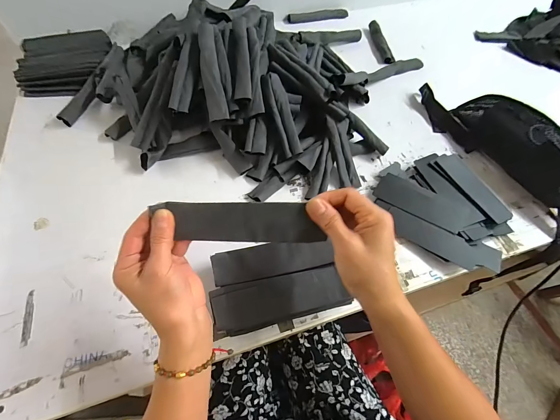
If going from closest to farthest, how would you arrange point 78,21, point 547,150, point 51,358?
point 51,358 < point 547,150 < point 78,21

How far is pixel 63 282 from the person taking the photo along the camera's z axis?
0.45 metres

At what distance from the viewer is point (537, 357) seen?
42.60 inches

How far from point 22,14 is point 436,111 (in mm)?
1016

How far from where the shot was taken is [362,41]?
33.10 inches

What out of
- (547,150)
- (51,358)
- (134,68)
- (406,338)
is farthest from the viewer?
(134,68)

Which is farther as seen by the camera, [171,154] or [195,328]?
[171,154]

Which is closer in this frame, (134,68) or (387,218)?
(387,218)

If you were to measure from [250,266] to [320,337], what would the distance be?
0.25 metres

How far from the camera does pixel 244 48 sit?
0.54 metres

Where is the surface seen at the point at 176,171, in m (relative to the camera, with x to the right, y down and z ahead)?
(-0.203, -0.076, 0.576)

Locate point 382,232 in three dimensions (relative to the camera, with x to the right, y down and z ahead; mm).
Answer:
(99, 22, 283)

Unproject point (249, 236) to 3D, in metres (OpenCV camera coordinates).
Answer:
(-0.032, 0.028, 0.314)

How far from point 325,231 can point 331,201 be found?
0.106 ft

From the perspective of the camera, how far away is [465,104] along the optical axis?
0.66 metres

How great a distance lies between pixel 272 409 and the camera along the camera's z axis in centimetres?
51.2

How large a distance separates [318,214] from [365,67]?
0.65m

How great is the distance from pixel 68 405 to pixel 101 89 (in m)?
0.58

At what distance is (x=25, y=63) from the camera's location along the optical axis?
68.4 centimetres

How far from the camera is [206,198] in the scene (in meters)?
0.55

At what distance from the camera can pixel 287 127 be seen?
544mm

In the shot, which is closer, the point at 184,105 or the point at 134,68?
the point at 184,105

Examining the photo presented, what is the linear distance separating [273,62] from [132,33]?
514 millimetres
